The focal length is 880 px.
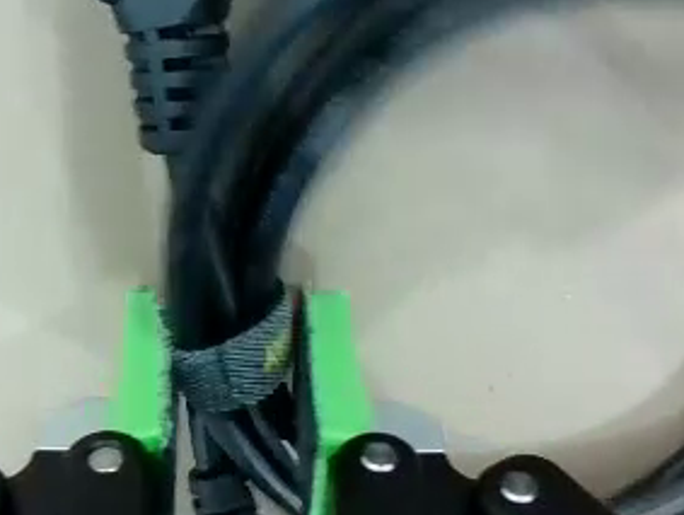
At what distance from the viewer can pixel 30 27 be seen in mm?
127

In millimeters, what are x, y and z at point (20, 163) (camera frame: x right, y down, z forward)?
(-53, -16, 137)

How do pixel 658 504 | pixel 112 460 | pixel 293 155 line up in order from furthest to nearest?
pixel 658 504 > pixel 293 155 > pixel 112 460

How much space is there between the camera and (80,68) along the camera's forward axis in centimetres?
13.2

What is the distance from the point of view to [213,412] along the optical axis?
139 millimetres

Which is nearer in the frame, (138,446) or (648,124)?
(138,446)

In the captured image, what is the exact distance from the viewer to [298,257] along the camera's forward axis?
0.153m

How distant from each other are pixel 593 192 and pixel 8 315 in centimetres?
11.0

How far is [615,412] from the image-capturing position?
0.184 metres

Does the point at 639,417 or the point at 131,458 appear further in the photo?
the point at 639,417

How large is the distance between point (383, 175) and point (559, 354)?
0.056m

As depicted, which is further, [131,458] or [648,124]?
[648,124]

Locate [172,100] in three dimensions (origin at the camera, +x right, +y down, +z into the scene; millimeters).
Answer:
(-23, -22, 118)

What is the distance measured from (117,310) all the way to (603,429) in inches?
4.24

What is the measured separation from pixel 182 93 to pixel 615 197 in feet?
0.282

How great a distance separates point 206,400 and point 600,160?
82 mm

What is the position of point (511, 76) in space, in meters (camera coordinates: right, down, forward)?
(0.030, -0.031, 0.146)

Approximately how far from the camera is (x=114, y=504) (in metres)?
0.098

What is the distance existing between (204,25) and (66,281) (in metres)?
0.057

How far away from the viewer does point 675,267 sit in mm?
170

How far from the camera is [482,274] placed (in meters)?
0.162

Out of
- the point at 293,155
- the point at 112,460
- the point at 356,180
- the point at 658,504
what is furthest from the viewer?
the point at 658,504

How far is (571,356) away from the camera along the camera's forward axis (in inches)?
6.88
